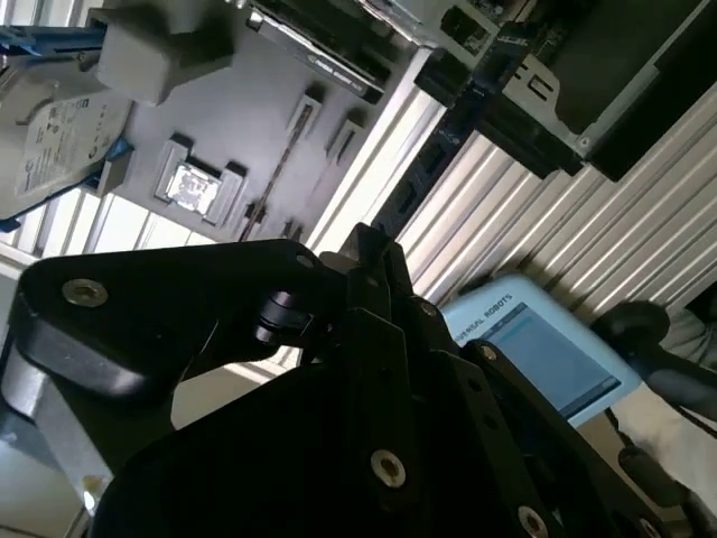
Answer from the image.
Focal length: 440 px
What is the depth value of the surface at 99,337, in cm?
Depth: 6.6 cm.
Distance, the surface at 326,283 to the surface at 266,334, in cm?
I'd say 1.9 cm.
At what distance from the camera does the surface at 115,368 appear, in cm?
I'd estimate 6.4 cm.
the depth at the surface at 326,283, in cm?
11.0 cm.
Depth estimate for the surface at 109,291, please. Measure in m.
The surface at 109,291 sits about 0.075 m away.
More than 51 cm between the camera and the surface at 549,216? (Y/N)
N
